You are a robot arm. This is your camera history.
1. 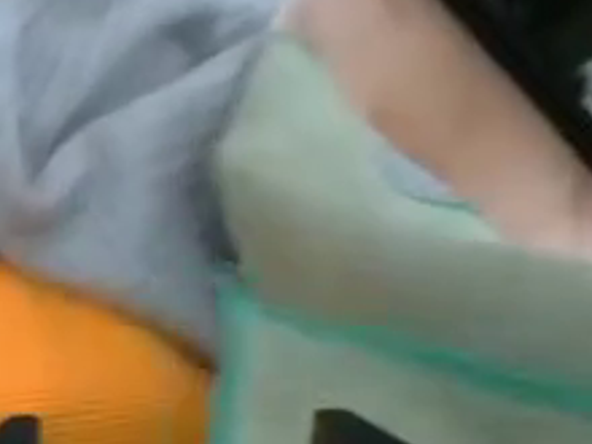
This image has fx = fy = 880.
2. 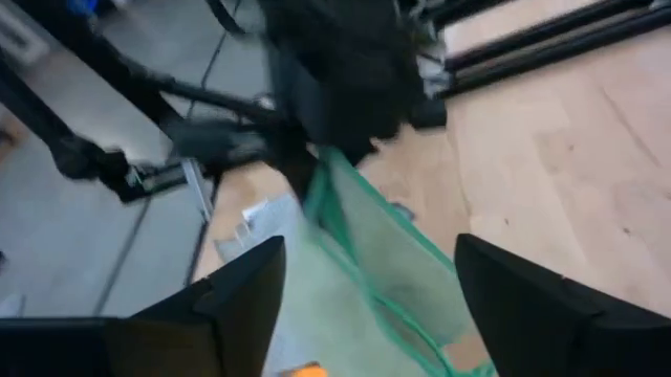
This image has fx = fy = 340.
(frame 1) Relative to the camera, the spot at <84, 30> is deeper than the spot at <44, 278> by 4cm.
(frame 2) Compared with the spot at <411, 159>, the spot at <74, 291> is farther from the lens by 171cm.
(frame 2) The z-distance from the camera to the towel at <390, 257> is 22cm.
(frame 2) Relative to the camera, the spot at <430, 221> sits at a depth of 41cm.
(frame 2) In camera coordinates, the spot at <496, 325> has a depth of 8cm.
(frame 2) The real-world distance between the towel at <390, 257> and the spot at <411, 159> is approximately 28cm.
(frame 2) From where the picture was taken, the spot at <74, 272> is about 231cm away.
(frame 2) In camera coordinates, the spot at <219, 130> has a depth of 18cm.
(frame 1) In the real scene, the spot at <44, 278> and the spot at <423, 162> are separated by 24cm, point to point.
